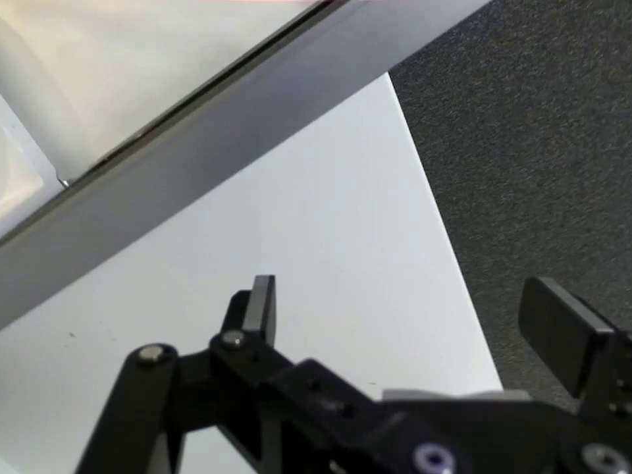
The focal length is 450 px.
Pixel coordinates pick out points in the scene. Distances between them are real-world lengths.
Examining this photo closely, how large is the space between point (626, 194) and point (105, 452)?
1.87 meters

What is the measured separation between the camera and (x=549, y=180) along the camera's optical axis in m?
1.51

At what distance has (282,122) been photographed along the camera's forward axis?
0.16 m

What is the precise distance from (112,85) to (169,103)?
0.05 m

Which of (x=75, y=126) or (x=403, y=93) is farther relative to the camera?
(x=403, y=93)

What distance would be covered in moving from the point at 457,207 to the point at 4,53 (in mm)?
1357

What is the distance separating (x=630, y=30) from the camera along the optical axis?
1.35m

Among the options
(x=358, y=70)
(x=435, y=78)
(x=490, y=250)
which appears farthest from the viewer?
(x=490, y=250)

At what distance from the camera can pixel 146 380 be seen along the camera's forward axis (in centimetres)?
9.9

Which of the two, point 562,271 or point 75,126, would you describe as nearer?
point 75,126

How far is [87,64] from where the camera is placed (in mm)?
371

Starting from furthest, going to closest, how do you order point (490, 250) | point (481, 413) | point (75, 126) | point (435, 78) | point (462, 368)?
point (490, 250), point (435, 78), point (462, 368), point (75, 126), point (481, 413)

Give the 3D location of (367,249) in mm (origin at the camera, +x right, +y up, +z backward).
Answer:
(55, -14, -479)

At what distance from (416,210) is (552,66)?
46.37 inches

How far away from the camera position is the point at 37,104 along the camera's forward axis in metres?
0.38

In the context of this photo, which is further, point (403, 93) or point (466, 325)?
point (403, 93)

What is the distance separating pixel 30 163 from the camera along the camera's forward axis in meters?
0.36

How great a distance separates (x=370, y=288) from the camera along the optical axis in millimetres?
500

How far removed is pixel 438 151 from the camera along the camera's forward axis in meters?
1.42

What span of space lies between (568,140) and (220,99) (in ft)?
5.19

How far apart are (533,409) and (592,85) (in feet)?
5.32

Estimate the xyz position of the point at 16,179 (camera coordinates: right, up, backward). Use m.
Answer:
(-0.240, 0.046, -0.357)

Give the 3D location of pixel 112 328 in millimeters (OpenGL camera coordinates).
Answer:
(-216, -97, -474)
